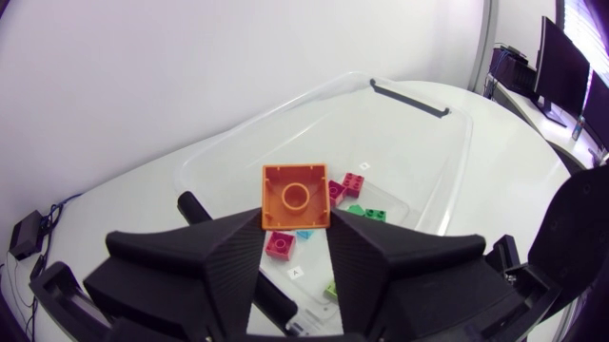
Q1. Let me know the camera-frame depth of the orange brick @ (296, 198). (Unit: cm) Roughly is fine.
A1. The estimated depth of the orange brick @ (296, 198) from the camera is 10 centimeters.

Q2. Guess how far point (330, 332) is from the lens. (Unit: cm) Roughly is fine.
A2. In this image, the depth of point (330, 332) is roughly 19 centimeters.

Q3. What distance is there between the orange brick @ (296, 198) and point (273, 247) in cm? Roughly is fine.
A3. The Euclidean distance from the orange brick @ (296, 198) to point (273, 247) measures 20 centimeters.

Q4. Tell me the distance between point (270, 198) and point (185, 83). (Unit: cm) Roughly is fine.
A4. The vector from point (270, 198) to point (185, 83) has a length of 42 centimeters.

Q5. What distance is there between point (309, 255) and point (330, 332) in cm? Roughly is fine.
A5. Point (309, 255) and point (330, 332) sit about 11 centimeters from each other.

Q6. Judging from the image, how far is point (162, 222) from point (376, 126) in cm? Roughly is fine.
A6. Straight-line distance, point (162, 222) to point (376, 126): 39 centimeters.

